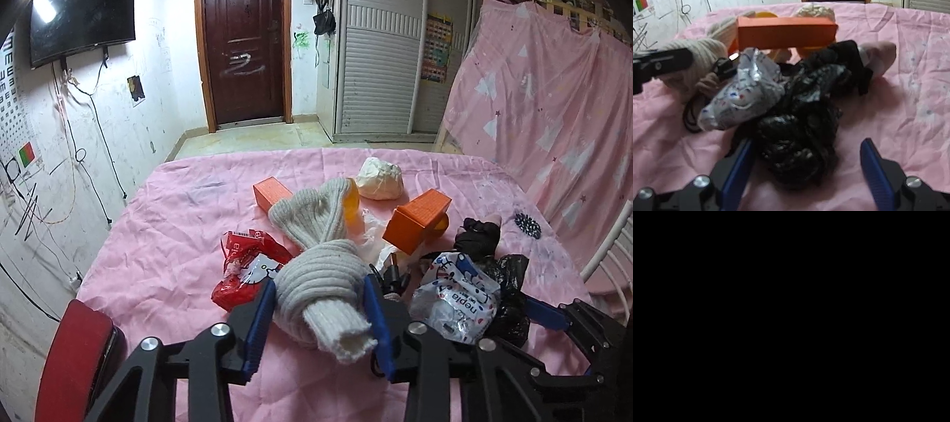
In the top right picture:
line length the crumpled white-and-blue printed tissue packet at (740,96) to the crumpled black plastic bag at (800,146) = 2 inches
longest side of the crumpled white-and-blue printed tissue packet at (740,96) = 2 inches
